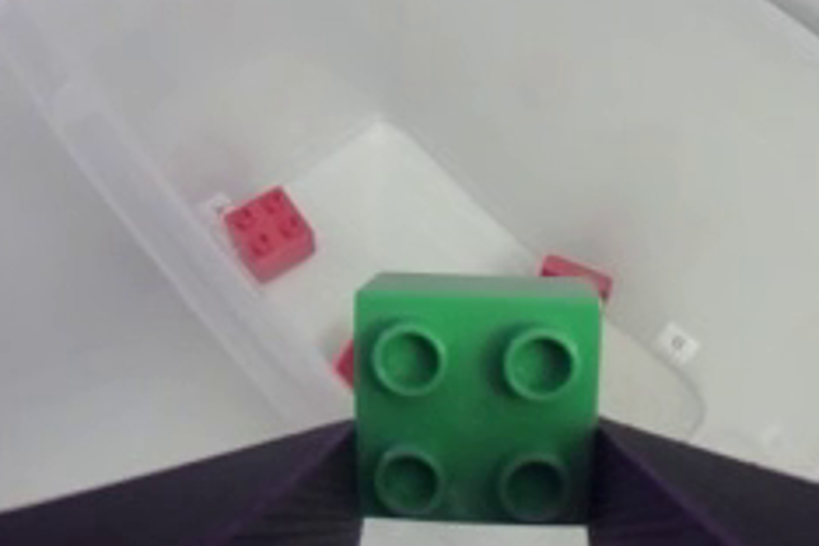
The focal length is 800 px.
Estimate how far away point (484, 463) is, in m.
0.095
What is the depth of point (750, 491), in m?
0.066
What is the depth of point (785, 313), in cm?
29.1
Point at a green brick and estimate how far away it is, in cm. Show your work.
Location: (484, 397)
Endpoints: (355, 399), (600, 399)
Size in pixels = 600 − 355 = 245 px
Real size ≈ 3.0 cm
Depth = focal length × real size / size in pixels = 800 × 3.0 / 245 = 9.8 cm
